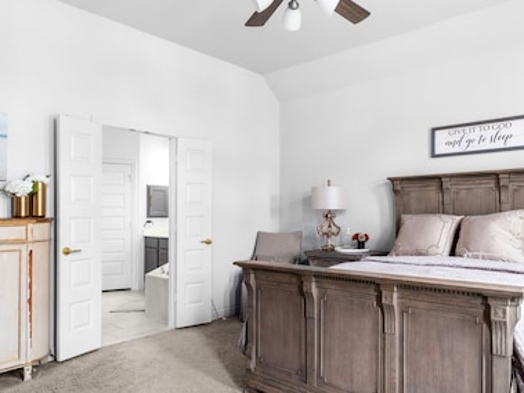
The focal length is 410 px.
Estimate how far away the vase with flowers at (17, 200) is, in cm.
325.4
